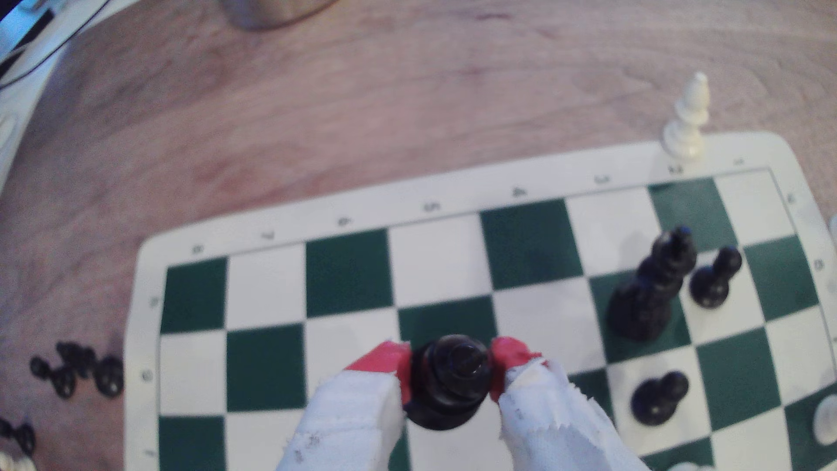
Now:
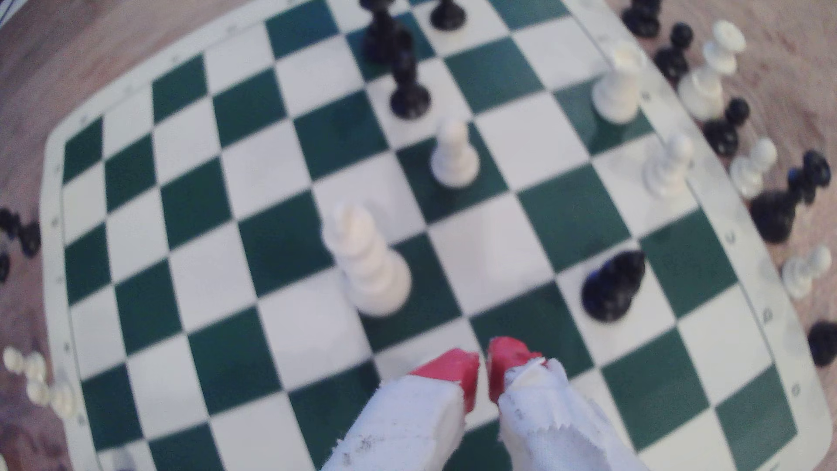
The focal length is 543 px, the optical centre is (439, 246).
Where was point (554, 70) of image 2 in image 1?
[795, 374]
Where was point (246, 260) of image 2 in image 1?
out of view
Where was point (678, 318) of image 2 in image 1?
out of view
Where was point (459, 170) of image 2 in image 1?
out of view
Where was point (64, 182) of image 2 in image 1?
[163, 327]
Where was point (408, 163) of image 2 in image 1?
out of view
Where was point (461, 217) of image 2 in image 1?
out of view
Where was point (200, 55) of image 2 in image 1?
[384, 230]
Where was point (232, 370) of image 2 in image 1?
out of view
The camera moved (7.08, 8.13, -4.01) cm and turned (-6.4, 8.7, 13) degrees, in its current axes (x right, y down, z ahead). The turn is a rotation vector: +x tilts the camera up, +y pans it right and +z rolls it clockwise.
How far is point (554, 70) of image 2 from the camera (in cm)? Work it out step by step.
In image 1: (795, 374)
Lens distortion: too large to triangulate
Depth by eye ≈ 22.7 cm
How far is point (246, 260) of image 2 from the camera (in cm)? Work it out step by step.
In image 1: out of view, so can't triangulate
Depth by eye ≈ 20.7 cm
